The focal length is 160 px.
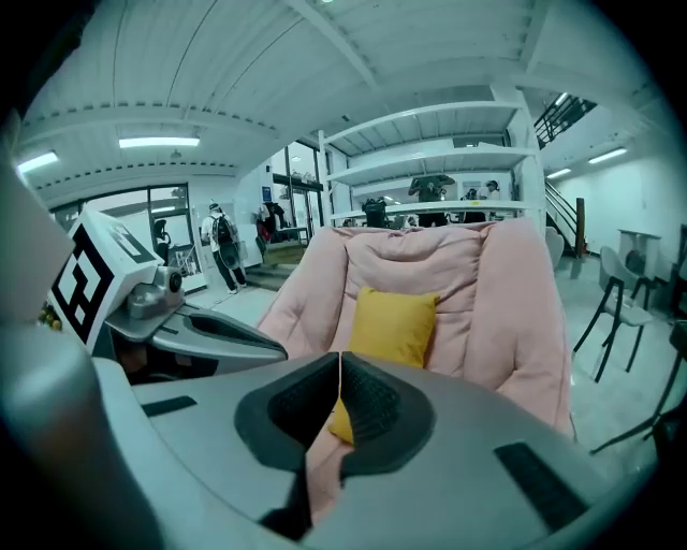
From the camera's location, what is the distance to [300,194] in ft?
16.30

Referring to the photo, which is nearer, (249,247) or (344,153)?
(344,153)

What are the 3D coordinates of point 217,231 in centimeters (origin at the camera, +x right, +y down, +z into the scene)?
(-210.6, -69.7, 231.8)

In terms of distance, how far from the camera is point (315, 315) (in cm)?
44.1

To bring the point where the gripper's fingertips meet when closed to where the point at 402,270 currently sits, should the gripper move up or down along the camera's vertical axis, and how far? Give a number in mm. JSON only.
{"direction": "up", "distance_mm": 59}

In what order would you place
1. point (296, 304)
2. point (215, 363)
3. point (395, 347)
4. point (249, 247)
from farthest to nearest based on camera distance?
point (249, 247), point (296, 304), point (395, 347), point (215, 363)

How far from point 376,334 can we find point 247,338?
23.9 cm

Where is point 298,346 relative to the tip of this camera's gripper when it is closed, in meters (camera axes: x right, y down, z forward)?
(-0.106, 0.140, 0.291)

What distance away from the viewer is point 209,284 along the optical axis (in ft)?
10.37

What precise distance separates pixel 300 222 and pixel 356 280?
495.5 cm

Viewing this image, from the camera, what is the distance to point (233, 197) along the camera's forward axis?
346.5 centimetres

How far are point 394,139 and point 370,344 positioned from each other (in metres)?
2.09

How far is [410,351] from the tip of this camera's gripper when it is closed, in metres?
0.23

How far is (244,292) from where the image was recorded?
9.257 ft

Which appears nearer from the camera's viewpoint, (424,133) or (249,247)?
(424,133)

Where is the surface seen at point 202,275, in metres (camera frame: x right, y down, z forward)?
(-3.351, 0.068, 3.207)

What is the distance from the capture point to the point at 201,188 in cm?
285.1

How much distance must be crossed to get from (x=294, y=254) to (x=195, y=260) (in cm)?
243.8

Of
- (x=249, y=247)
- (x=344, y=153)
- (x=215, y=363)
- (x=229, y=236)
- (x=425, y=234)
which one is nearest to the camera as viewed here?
(x=215, y=363)

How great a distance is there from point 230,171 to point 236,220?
53.00 inches

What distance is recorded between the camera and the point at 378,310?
332 millimetres

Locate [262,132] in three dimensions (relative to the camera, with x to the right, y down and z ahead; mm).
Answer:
(-1391, -2450, 2155)

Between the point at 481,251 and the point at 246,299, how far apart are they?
9.892 feet

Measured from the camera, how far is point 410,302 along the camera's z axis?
1.022 ft

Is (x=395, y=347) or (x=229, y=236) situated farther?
(x=229, y=236)

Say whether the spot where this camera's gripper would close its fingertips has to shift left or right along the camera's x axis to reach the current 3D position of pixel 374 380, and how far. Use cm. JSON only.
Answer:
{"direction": "right", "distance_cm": 2.3}

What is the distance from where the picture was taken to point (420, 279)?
0.37 meters
